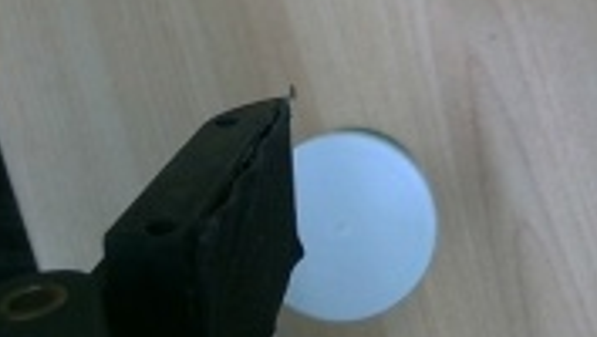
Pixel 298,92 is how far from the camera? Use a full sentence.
Pixel 298,92 is at a depth of 21.3 cm.
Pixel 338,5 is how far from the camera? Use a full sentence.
Pixel 338,5 is at a depth of 20.9 cm.
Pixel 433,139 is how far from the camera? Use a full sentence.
Pixel 433,139 is at a depth of 20.9 cm.
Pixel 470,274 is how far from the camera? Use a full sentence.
Pixel 470,274 is at a depth of 21.1 cm.
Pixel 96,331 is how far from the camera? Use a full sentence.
Pixel 96,331 is at a depth of 7.0 cm.
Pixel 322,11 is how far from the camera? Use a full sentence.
Pixel 322,11 is at a depth of 21.0 cm.
